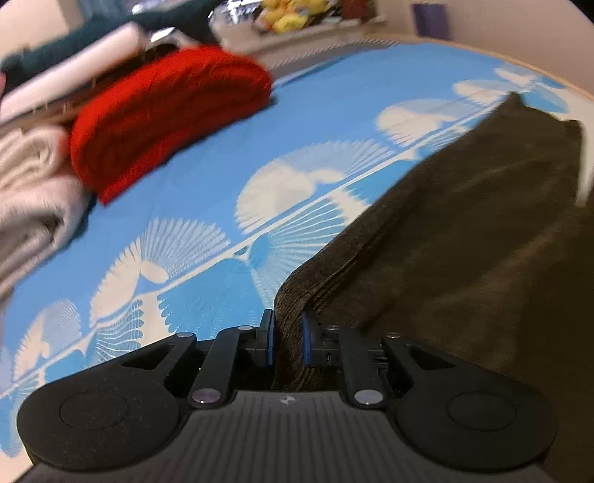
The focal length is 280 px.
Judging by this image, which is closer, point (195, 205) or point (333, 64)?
point (195, 205)

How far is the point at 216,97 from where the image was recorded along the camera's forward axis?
0.604 m

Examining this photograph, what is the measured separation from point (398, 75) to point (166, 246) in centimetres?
75.4

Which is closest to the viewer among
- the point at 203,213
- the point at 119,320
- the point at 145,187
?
the point at 119,320

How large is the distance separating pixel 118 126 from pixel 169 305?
0.465 m

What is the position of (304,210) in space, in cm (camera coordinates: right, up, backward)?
(2.1, 5.2, -36.9)

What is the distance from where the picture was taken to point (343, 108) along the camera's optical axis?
56.5 cm

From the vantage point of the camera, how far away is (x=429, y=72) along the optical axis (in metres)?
0.632

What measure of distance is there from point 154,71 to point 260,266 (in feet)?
1.834

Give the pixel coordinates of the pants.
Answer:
[464,241]

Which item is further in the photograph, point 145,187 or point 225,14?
point 225,14

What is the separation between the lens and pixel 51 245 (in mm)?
526

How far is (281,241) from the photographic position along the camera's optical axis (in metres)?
0.342

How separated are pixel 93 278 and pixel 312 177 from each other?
42.7 centimetres

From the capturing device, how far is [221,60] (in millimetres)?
546

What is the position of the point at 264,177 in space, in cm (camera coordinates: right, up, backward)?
(-4.2, 12.0, -45.3)

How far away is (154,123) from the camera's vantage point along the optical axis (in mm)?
558

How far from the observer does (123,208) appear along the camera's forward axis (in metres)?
0.553
